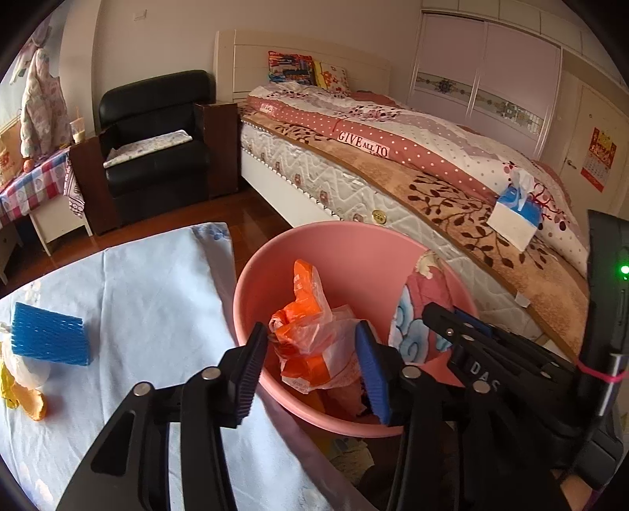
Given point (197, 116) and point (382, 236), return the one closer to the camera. point (382, 236)
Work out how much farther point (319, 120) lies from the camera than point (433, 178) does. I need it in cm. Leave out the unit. 21.2
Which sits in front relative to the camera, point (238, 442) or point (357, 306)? point (238, 442)
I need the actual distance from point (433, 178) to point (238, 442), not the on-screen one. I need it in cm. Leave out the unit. 61.9
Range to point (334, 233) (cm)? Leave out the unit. 27.8
